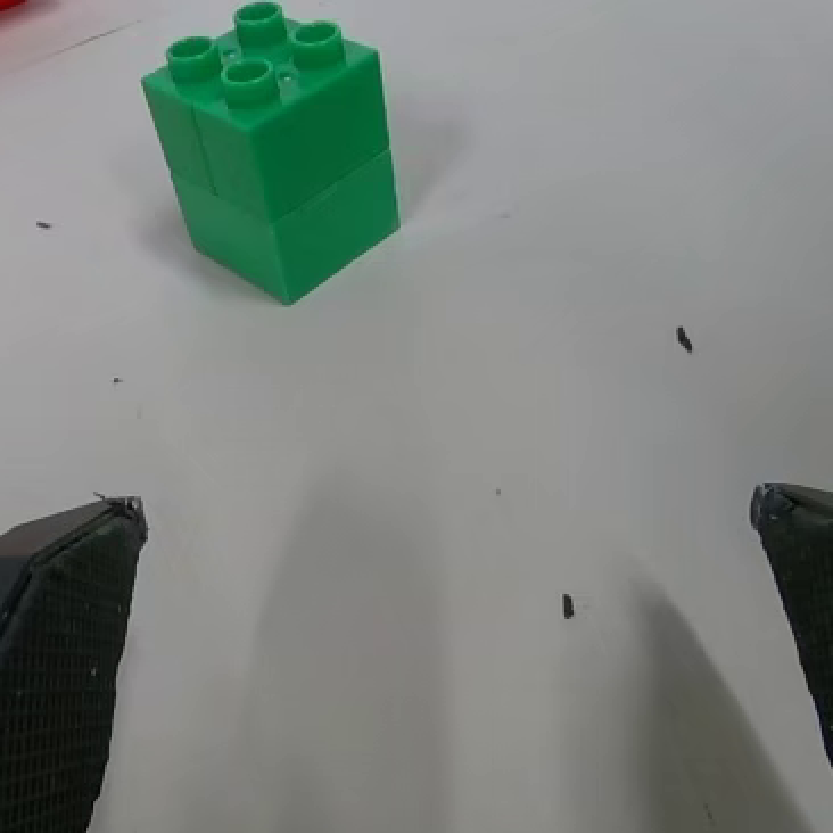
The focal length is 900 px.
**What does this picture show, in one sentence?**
It shows a green toy brick stack on a white surface, seen between the two open dark fingers of a gripper.

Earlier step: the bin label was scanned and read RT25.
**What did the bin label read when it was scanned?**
RT25

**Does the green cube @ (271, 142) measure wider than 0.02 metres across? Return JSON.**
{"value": true}

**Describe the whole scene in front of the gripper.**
A green stack of toy building bricks with four round studs on top stands on a white surface, toward the upper left. Two dark gripper fingers reach in from the left and right edges, and a few small dark specks lie on the surface. A bit of something red shows in the top left corner.

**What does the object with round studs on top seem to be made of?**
Plastic

